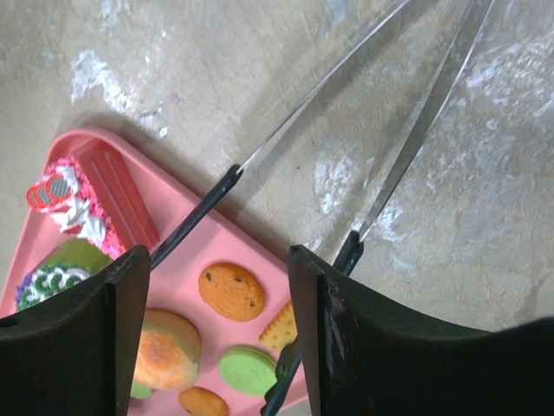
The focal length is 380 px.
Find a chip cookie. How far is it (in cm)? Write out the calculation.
Pixel: (230, 289)
Edge pixels: (201, 272), (262, 310)
Span in pixels = sqrt((262 - 201)**2 + (310 - 272)**2) = 72 px
Real span ~ 4.3 cm
Depth = focal length * real span / span in pixels = 380 * 4.3 / 72 = 22.7 cm
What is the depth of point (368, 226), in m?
0.183
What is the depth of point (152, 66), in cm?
17.9
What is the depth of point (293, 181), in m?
0.184
